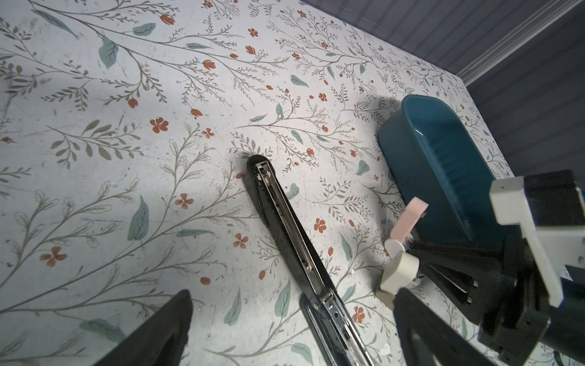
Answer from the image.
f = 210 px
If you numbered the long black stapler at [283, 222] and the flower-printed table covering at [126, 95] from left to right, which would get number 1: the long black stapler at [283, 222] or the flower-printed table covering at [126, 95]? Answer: the flower-printed table covering
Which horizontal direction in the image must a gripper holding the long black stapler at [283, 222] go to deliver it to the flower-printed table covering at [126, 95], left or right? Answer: left
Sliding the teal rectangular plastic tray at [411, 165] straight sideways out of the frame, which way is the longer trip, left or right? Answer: left
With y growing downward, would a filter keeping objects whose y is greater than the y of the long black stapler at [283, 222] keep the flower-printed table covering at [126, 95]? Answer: no
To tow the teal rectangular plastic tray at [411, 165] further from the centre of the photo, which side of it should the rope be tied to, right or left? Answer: right
